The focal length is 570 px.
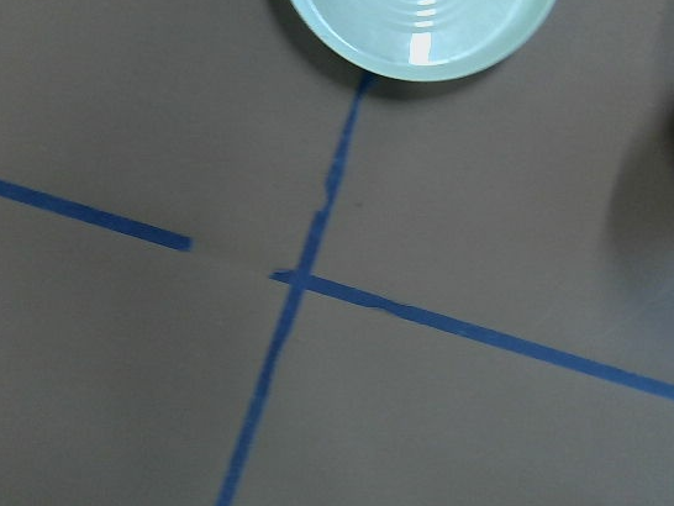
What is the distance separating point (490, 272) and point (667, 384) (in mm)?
148

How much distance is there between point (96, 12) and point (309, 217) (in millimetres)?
182

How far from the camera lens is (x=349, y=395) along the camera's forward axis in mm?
371

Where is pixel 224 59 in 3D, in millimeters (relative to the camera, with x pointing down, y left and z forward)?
(-121, 71, 355)

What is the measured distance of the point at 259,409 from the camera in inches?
14.37

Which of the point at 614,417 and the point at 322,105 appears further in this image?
the point at 614,417

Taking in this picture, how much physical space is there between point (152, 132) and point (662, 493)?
41.8 cm

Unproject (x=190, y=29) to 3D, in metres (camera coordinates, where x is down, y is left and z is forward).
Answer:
(-0.140, 0.091, 0.352)

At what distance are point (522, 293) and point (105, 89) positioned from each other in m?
0.297

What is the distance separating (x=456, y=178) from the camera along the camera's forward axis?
373 mm

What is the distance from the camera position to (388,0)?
0.360 meters

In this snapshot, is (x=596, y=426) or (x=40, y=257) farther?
(x=596, y=426)

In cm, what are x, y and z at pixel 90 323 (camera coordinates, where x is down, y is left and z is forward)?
(4.4, 15.3, 35.4)

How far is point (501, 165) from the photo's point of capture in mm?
376

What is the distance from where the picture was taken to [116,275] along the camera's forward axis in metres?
0.354

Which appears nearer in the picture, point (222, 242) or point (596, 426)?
point (222, 242)

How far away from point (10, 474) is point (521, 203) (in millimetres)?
366

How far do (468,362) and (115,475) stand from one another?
0.774 ft

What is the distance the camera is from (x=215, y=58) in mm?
354

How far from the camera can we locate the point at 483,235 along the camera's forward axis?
37.7cm

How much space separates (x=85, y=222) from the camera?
35.1cm
